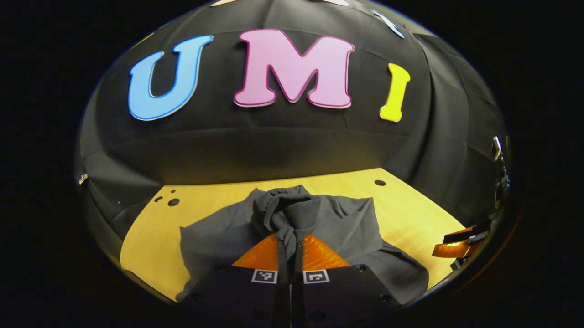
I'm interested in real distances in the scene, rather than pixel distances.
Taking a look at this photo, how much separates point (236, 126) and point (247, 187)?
0.828 ft

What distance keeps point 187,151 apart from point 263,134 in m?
0.270

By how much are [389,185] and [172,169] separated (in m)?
0.861

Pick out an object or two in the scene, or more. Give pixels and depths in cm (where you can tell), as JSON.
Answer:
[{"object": "pale yellow wooden table", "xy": [410, 214], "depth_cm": 32.5}, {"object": "dark grey collared button-front shirt", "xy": [346, 223]}]

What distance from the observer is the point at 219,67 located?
0.877 ft

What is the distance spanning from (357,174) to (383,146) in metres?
0.182

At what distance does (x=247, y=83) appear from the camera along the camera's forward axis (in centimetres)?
31.4

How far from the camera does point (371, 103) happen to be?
0.399 m

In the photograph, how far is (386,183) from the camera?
19.83 inches

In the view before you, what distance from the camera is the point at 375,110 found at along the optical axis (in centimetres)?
41.7

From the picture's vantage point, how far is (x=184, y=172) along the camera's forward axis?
1.478ft

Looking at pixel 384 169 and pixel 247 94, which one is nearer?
pixel 247 94

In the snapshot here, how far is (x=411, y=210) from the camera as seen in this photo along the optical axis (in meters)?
0.341

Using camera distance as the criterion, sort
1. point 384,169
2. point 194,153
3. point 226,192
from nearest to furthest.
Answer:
point 194,153, point 226,192, point 384,169

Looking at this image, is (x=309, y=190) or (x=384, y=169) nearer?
(x=309, y=190)

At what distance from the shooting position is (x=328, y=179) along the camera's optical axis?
54.7 cm

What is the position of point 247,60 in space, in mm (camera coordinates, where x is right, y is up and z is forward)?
(-114, 317, 271)

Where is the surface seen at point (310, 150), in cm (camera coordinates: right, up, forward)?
(6.5, 6.2, 48.1)
